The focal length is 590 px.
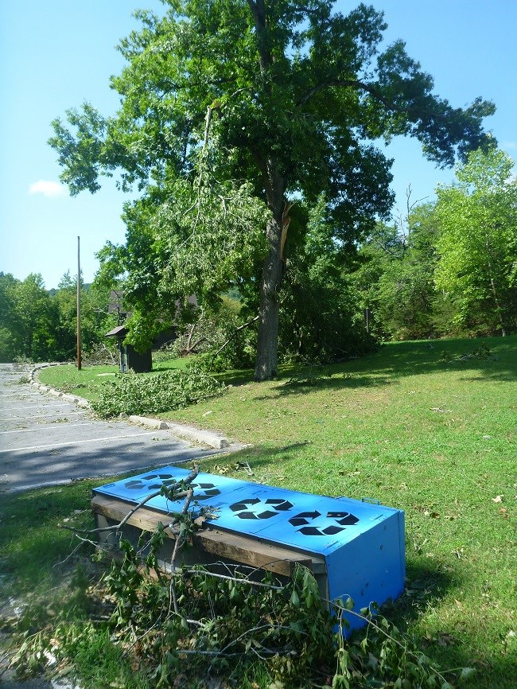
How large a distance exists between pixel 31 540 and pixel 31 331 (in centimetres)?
185

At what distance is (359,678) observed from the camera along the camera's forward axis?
2721 millimetres

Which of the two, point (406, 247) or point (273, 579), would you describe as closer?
point (273, 579)

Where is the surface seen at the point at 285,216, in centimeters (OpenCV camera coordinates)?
(80, -373, 1705)

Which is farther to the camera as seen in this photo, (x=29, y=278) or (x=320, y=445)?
(x=320, y=445)

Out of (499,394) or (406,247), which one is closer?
(499,394)

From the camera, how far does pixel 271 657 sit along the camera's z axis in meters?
2.95

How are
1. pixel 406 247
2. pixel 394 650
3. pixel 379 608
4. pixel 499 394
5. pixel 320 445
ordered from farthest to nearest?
pixel 406 247
pixel 499 394
pixel 320 445
pixel 379 608
pixel 394 650

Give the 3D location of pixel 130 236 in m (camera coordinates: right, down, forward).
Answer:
(-3.76, -3.17, 17.31)

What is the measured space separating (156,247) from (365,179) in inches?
275

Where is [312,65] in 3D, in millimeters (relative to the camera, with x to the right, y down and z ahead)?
(1495, -7760, 16359)

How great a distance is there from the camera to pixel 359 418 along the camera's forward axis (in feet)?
31.2

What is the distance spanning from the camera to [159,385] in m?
14.5

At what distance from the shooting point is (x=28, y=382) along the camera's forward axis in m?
23.3

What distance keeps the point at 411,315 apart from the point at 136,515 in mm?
33664

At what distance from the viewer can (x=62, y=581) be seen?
13.2 ft

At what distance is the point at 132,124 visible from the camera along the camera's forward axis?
16859mm

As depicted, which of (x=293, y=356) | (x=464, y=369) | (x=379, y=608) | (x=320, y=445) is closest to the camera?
(x=379, y=608)

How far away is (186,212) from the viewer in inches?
541

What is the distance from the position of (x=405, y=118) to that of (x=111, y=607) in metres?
16.8

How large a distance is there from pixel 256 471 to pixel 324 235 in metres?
17.4

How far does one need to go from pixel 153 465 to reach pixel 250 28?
1305 cm

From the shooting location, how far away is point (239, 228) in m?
12.9
